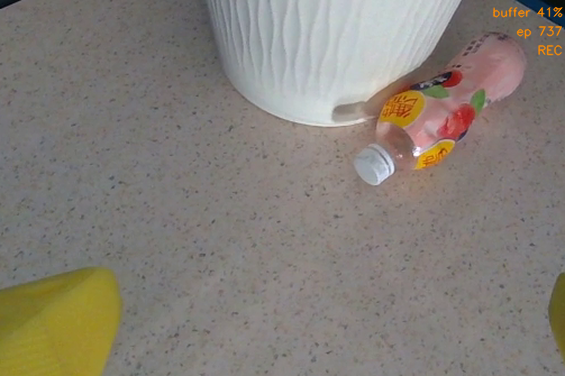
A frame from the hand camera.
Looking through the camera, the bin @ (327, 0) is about 11 inches away.
